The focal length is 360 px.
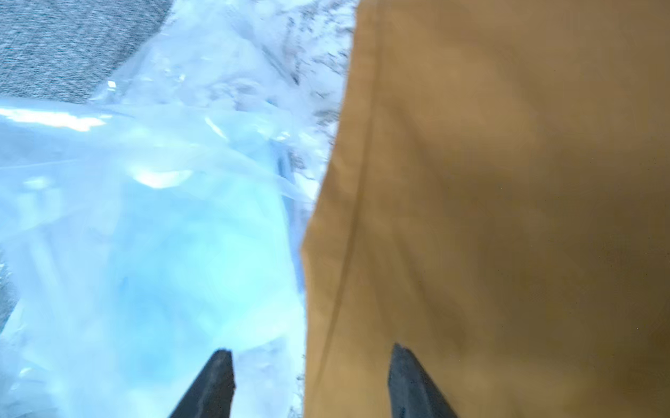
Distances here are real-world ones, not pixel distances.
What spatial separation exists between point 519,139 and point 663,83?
0.057m

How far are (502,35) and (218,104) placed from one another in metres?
0.453

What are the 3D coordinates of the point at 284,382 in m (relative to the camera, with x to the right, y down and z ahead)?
(-0.051, 0.155, 0.363)

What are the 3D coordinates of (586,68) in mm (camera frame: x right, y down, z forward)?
(114, -61, 166)

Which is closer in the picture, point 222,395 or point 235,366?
point 222,395

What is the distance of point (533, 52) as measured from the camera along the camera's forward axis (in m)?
0.173

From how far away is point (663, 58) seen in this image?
15.7 centimetres

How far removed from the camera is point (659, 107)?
157 mm

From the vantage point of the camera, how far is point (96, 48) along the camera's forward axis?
2.047 feet

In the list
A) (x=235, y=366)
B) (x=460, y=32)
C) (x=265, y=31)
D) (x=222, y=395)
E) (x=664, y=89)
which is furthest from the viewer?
(x=265, y=31)

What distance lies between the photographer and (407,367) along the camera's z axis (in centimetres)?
9.3

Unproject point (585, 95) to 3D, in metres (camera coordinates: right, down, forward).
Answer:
(0.112, -0.049, 0.165)

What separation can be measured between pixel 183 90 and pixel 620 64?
59.0 cm

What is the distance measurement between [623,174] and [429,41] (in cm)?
10.5

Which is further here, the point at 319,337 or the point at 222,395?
the point at 319,337

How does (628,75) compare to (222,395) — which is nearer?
(222,395)

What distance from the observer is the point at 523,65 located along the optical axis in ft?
0.570

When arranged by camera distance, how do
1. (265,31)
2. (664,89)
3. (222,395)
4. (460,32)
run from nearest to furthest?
(222,395), (664,89), (460,32), (265,31)

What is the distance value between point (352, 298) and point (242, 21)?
562mm

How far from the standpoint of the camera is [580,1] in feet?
0.562

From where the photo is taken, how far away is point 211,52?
0.591 metres

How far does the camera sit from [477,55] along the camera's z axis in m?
0.181

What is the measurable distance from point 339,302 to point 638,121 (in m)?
0.150
